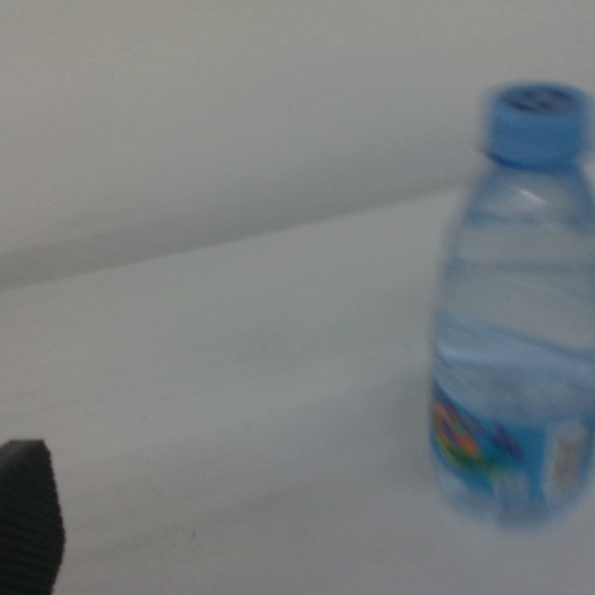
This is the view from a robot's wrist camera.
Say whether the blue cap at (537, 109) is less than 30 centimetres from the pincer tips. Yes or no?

Yes

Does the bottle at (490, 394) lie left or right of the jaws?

Right, I think.

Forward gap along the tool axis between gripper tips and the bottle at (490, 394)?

I'd say 13.2 centimetres.

